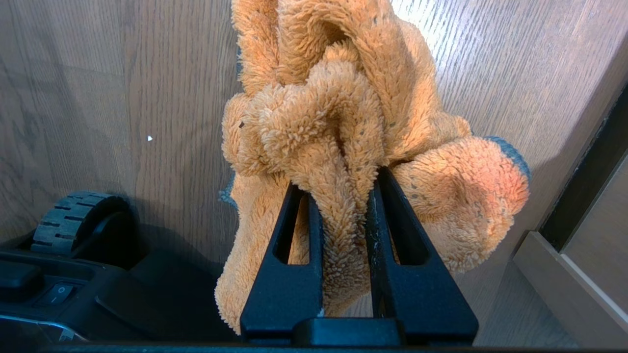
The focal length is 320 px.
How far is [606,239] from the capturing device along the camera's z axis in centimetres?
32.4

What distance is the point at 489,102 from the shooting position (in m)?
0.353

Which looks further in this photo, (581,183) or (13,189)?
(13,189)

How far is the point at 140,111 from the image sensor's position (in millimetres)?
395

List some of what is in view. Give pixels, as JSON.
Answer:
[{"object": "cloth", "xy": [353, 122]}]

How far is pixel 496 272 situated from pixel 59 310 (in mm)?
512

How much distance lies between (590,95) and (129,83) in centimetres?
53.2

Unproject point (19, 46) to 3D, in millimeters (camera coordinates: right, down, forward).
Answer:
(-357, -159, 378)

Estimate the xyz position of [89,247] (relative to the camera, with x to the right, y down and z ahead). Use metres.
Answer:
(-0.268, 0.083, 0.370)

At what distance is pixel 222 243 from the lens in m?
0.464

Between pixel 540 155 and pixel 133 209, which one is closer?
pixel 540 155

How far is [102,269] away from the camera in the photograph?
325mm

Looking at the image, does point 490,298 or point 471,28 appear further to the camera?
point 490,298

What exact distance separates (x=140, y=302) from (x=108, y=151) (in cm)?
21.3

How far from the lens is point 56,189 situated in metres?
0.459

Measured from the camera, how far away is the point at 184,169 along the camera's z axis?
421mm

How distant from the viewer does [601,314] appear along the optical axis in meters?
0.308

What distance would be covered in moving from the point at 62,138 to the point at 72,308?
0.255 m
